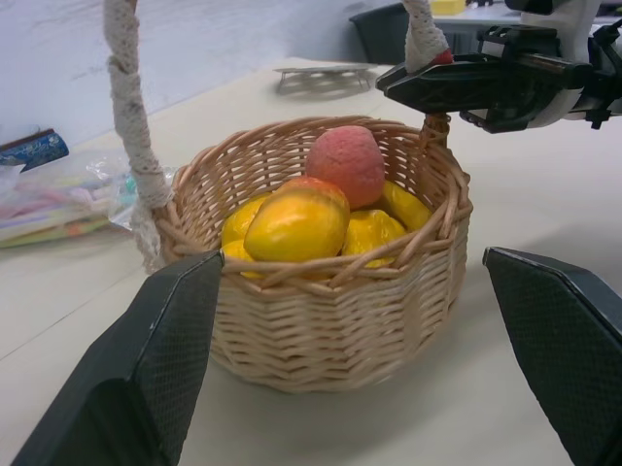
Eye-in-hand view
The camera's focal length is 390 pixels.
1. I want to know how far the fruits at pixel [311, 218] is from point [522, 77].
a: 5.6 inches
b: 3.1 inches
a
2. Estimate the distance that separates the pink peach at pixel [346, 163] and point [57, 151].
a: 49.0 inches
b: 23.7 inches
b
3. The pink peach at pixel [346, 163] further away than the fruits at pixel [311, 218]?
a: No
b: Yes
b
